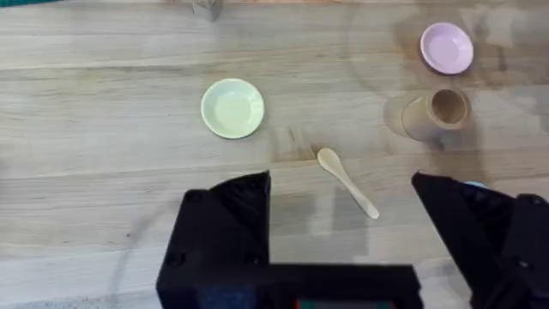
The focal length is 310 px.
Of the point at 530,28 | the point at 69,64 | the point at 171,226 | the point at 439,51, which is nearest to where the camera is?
the point at 171,226

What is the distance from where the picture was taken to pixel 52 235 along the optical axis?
357mm

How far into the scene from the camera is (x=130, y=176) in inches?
14.91

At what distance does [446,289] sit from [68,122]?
1.687 ft

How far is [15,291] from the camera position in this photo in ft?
1.123

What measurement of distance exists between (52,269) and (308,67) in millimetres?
396

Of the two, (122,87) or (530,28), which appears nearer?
(122,87)

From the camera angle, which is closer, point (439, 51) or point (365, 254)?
point (365, 254)

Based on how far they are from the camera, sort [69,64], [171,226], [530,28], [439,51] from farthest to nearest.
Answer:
[530,28]
[439,51]
[69,64]
[171,226]

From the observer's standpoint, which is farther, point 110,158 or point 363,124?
point 363,124

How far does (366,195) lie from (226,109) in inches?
8.36

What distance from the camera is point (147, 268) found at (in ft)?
1.184

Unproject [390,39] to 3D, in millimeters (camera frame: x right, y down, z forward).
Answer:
(172, -172, 453)

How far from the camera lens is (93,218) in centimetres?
36.5

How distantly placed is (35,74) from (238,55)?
254 millimetres

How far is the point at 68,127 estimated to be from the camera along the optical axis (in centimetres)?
38.2

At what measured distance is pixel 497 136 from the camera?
0.442 meters

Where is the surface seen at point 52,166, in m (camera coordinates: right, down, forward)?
(-0.261, 0.010, 0.371)

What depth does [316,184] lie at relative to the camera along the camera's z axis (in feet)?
1.315

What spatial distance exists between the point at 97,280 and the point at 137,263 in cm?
4.6

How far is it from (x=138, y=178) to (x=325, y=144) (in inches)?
9.40

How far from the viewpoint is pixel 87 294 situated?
349 millimetres

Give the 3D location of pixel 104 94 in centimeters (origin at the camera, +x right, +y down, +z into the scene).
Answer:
(-21.2, -7.9, 39.4)
